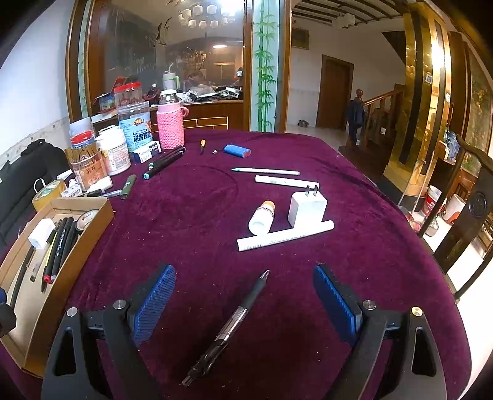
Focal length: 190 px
Q: Could you tell me the width of the white charger located at (307,209)?
A: about 56 mm
Q: What is the distance between the camera and the black-grip pen located at (201,368)?
A: about 112 mm
